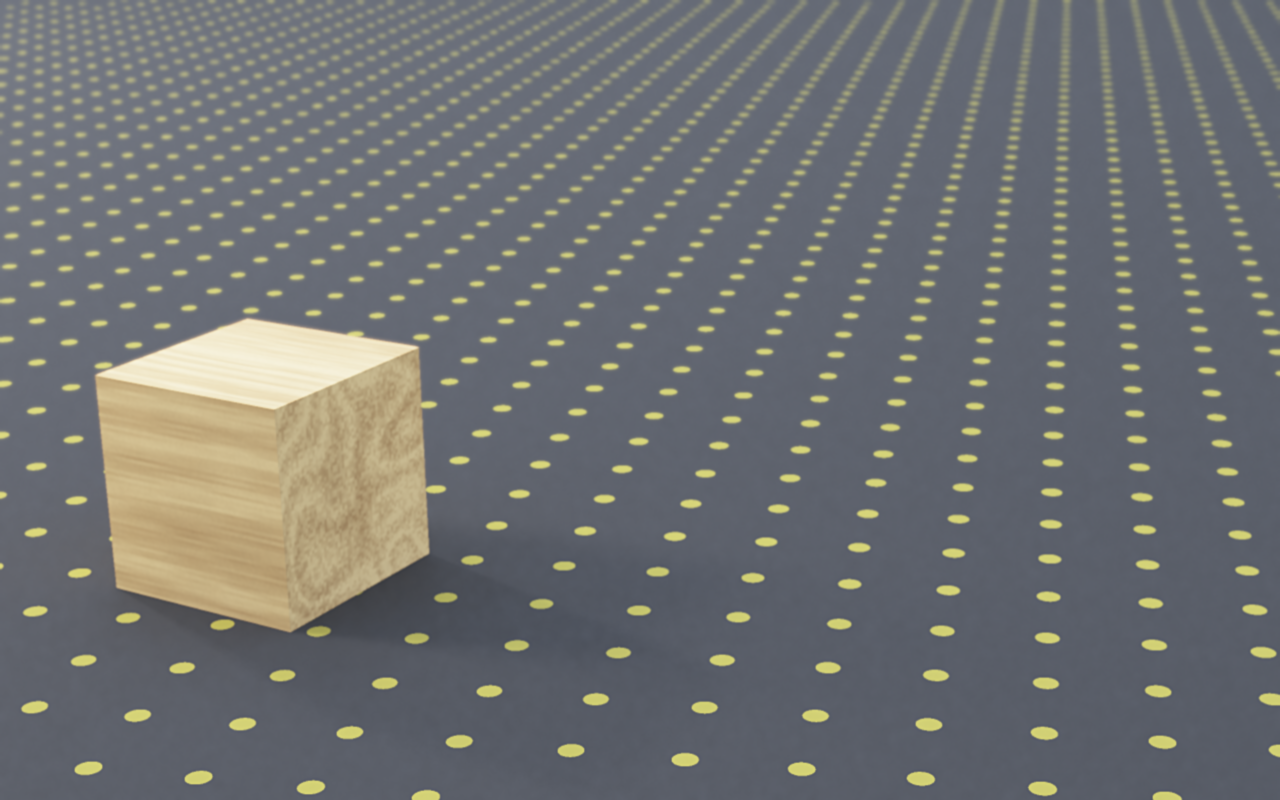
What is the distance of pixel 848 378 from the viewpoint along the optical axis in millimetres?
496

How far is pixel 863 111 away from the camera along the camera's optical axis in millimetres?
829

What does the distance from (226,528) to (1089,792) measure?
0.505 feet

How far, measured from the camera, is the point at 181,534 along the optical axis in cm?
37.0

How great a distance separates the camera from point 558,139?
784 millimetres

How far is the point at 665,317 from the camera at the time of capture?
0.549 meters

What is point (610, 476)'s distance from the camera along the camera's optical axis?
17.10 inches

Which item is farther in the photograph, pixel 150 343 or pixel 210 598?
pixel 150 343

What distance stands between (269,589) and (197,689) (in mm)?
26

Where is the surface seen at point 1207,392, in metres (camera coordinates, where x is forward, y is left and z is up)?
(0.482, -0.131, 0.002)

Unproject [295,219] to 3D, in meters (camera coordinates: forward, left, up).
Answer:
(0.664, 0.110, 0.058)

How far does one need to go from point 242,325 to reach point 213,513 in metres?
0.049

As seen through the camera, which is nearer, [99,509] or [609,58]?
[99,509]

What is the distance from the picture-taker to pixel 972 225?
64.2 cm

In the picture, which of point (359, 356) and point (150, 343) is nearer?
point (359, 356)

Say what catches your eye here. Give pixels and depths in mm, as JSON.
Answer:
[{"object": "cube", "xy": [264, 470], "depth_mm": 355}]

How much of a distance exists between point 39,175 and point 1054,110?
389mm

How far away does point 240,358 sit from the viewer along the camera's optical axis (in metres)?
0.378
